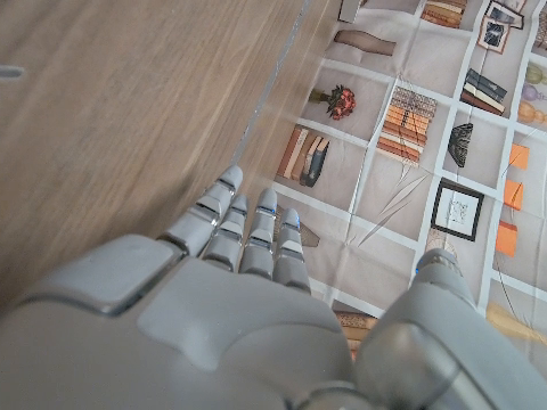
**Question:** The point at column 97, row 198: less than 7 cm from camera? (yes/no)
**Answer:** No.

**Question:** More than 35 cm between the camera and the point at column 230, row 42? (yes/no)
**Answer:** No.

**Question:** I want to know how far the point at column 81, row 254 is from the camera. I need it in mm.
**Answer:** About 118 mm.

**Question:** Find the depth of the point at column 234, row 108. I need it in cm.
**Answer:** About 23.3 cm from the camera.

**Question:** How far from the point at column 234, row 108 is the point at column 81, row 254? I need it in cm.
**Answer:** It comes to 16.2 cm.

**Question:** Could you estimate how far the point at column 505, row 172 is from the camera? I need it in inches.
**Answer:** The depth is 22.5 in.

